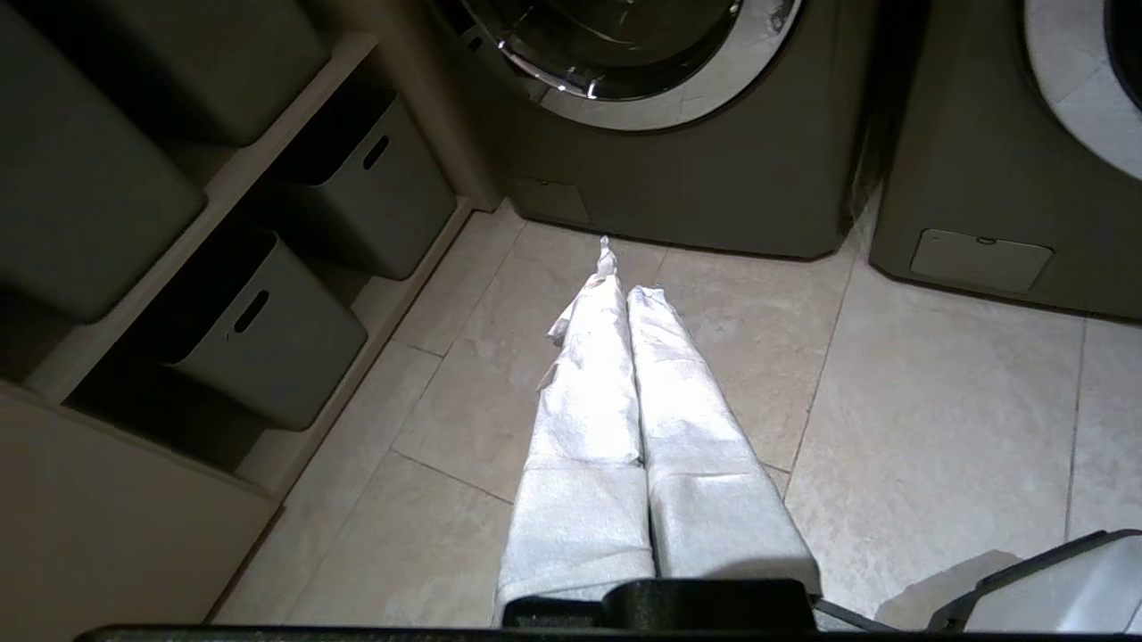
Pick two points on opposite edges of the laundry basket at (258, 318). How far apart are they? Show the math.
Actual size ≈ 25.4 cm
Edges: (214, 388), (297, 258)
Size in pixels = √((297 − 214)² + (388 − 258)²) = 154 px
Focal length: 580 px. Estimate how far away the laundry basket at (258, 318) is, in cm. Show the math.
Depth = focal length × actual size / size in pixels = 580 × 25.4 / 154 = 95.7 cm
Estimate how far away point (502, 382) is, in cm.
114.0
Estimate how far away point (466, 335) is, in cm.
123.0
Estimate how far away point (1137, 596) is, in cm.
50.2
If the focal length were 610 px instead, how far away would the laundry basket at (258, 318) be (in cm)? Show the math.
Depth = focal length × actual size / size in pixels = 610 × 25.4 / 154 = 100.6 cm
